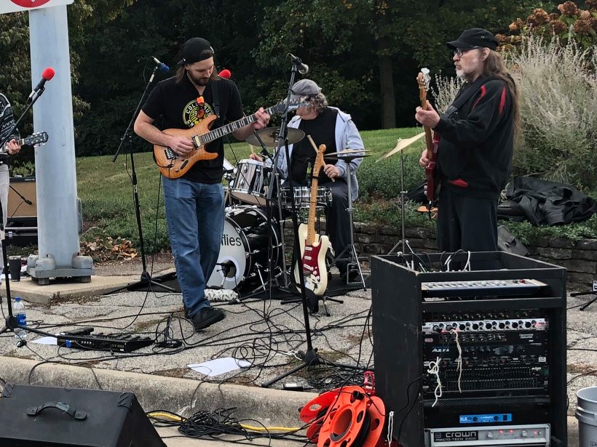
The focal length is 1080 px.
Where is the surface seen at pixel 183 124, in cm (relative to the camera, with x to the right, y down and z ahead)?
(-88, -76, 820)

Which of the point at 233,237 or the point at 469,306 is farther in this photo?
the point at 233,237

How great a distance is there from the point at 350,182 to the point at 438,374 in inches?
196

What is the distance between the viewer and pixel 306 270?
30.1 ft

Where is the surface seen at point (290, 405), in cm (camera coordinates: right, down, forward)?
(-6, 104, 626)

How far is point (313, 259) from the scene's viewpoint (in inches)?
359

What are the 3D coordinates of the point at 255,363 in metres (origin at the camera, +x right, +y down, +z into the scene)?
(-0.29, 0.91, 7.03)

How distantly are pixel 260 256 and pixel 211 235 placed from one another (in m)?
1.30

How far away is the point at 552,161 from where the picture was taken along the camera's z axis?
1220cm

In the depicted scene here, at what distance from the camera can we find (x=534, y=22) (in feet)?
53.3

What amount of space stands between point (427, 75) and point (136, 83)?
37756 mm

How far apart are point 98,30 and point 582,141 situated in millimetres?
32808

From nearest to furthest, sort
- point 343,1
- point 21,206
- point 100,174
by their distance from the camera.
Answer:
point 21,206
point 100,174
point 343,1

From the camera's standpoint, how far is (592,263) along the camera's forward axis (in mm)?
9601

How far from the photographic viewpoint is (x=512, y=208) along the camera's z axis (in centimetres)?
1065

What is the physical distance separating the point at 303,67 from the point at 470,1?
30271 millimetres

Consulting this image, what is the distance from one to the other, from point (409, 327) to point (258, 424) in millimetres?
1462

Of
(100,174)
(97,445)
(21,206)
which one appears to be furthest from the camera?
(100,174)

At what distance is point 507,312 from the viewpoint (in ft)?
16.9

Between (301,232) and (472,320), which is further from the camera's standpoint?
(301,232)

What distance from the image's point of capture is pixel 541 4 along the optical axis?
27912 millimetres

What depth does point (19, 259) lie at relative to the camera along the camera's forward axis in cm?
1052

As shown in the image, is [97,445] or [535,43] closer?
[97,445]
